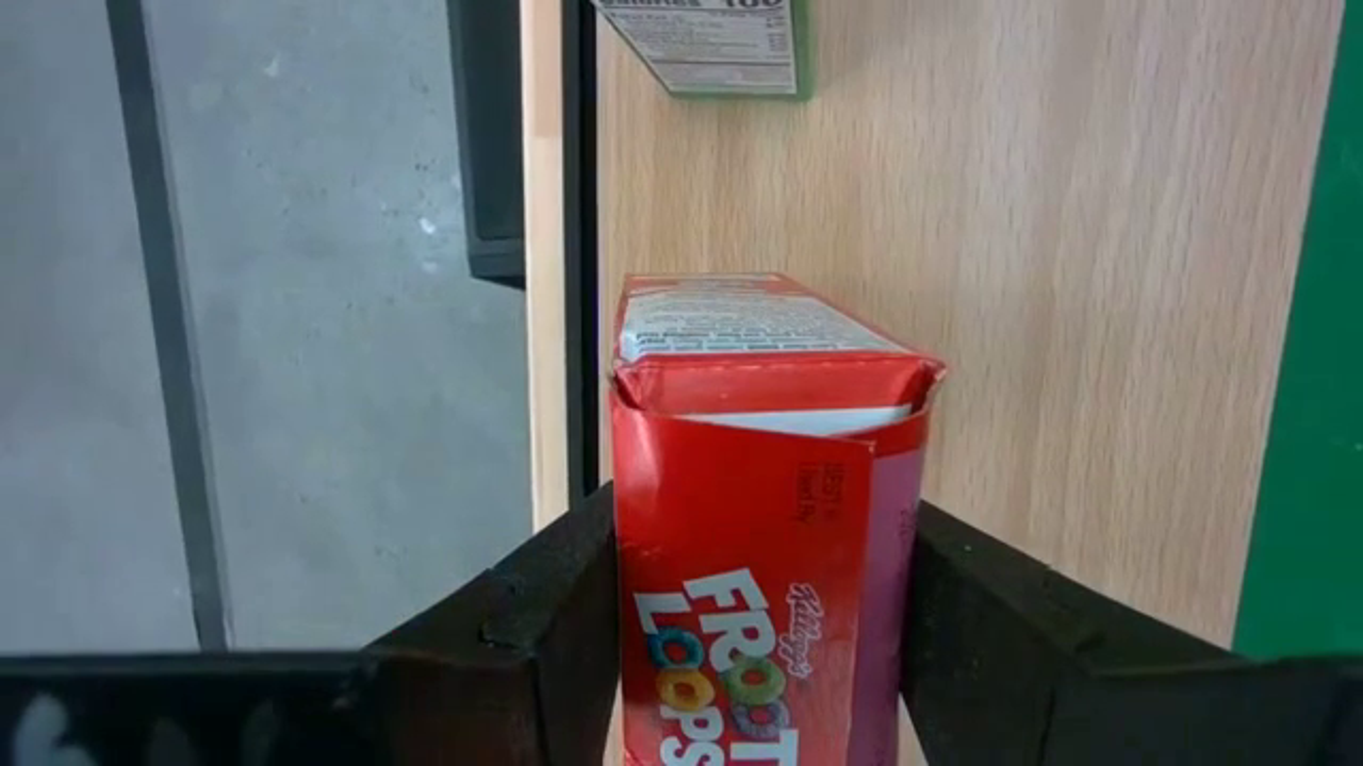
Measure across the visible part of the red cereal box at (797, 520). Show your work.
True size ~ 3.4 cm
Edges: (616, 520), (914, 520)
Apparent size = 914 - 616 = 298 px
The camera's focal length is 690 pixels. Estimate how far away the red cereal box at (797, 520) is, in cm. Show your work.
Distance from the camera = focal length * true size / apparent size = 690 * 3.4 / 298 = 7.9 cm
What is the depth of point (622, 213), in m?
0.211
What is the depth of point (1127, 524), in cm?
20.2
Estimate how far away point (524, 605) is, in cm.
6.6
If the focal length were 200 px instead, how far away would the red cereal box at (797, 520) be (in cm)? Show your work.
Distance from the camera = focal length * true size / apparent size = 200 * 3.4 / 298 = 2.3 cm
